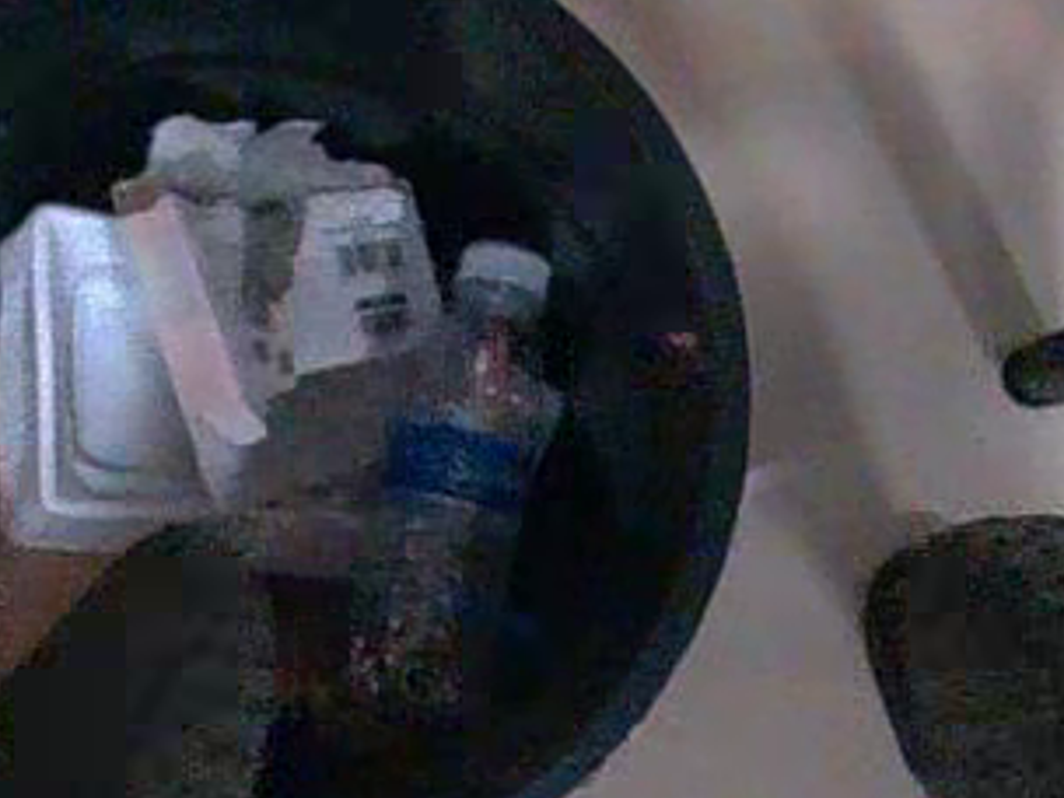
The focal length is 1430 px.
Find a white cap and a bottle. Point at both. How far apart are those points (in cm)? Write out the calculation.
White cap: pixel (498, 264), depth ≈ 49.9 cm
Bottle: pixel (474, 432), depth ≈ 49.7 cm
Difference in the image plane ≈ 5.9 cm
Depth difference = 49.9 - 49.7 = 0.2 cm
Total distance = sqrt(difference in the image plane^2 + depth difference^2) = sqrt(5.9^2 + 0.2^2) = 5.9 cm
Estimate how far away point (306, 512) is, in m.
0.50
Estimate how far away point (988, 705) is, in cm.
8.7
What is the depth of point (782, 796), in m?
0.60
